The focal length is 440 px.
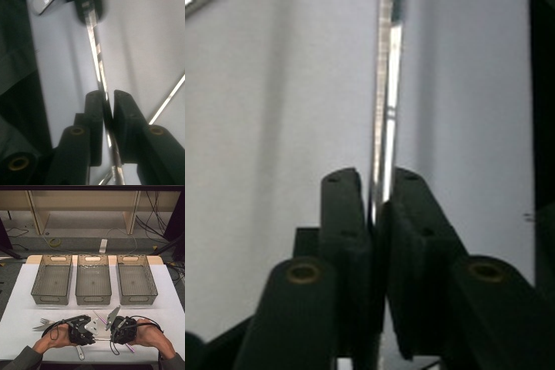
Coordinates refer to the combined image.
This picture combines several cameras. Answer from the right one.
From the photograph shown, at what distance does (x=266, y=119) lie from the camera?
15.0 centimetres

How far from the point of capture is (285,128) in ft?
0.493

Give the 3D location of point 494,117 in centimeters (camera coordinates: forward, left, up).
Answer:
(15.8, -4.4, 2.4)

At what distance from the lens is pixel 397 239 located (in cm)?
8.7

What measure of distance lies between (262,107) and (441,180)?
6.8cm

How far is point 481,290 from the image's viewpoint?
67 millimetres

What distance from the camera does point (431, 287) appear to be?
78 mm

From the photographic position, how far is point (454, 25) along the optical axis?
0.162 metres

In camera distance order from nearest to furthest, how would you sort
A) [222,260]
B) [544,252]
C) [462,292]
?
[462,292], [222,260], [544,252]

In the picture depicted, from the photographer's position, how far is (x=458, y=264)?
7.4 centimetres

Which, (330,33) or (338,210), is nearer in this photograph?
(338,210)

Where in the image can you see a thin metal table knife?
[388, 82]

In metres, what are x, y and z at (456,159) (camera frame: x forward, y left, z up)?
(0.154, -0.029, 0.009)

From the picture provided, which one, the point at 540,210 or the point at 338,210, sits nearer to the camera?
the point at 338,210

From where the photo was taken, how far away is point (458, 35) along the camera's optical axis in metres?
0.162

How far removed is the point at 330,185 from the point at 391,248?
0.071ft

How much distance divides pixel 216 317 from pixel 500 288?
103 mm
